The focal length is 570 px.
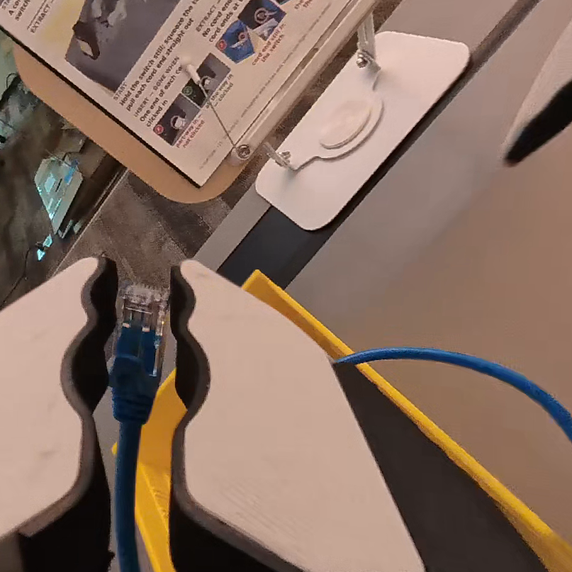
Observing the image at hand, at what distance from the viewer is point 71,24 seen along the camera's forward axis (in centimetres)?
46.5

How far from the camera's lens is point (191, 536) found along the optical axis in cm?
6.9

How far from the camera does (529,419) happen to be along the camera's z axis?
0.41 metres

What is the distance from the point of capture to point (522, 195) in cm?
49.6

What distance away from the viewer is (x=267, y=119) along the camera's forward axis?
1.681 ft

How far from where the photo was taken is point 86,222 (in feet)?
9.78

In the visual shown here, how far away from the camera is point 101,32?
18.64 inches

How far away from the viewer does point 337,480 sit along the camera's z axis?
0.08m
